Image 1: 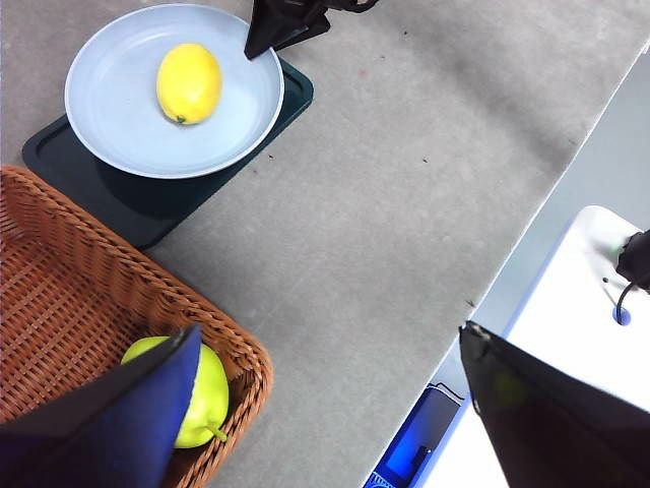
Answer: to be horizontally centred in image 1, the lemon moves right.
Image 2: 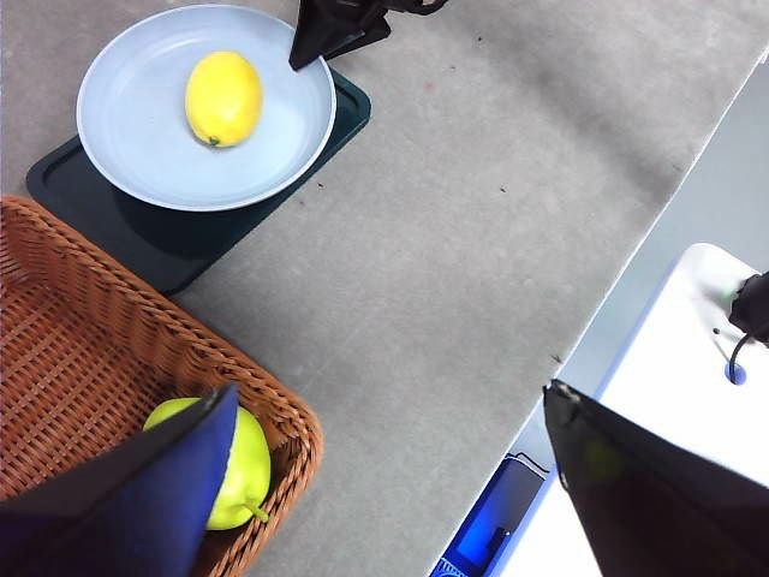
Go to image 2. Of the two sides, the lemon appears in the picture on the left.
